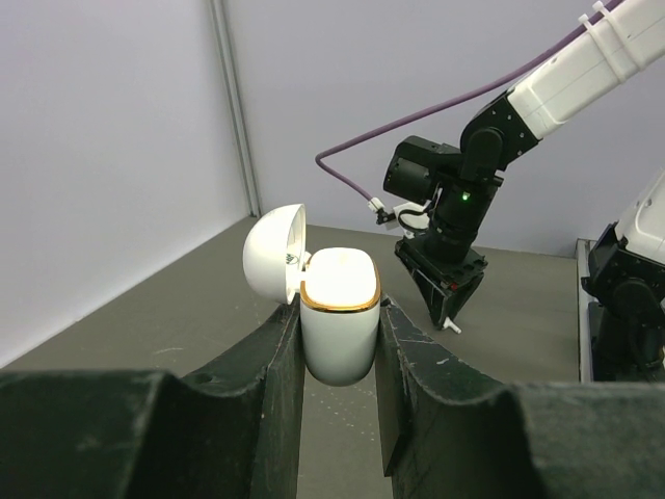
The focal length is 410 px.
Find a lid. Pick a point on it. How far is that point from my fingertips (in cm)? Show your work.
Where the fingertips would meet: pixel (340, 302), depth ≈ 14.9 cm
Lid: pixel (273, 254), depth ≈ 11.9 cm
Ahead = object depth - fingertip depth = 11.9 - 14.9 = -3.0 cm
Right of the fingertips ≈ -2.0 cm
Down from the fingertips ≈ -1.8 cm
Total distance = sqrt(ahead^2 + right^2 + down^2) = sqrt((-3.0)^2 + (-2.0)^2 + (-1.8)^2) = 4.0 cm
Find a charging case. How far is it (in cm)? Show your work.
Pixel: (336, 280)
Edge pixels: (269, 213), (372, 360)
Size in the image = sqrt((372 - 269)^2 + (360 - 213)^2) = 179 px
Actual size ≈ 5.5 cm
Distance = focal length * actual size / size in the image = 410 * 5.5 / 179 = 12.6 cm
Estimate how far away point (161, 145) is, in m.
0.780
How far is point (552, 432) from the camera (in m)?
0.032
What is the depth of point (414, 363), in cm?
8.5
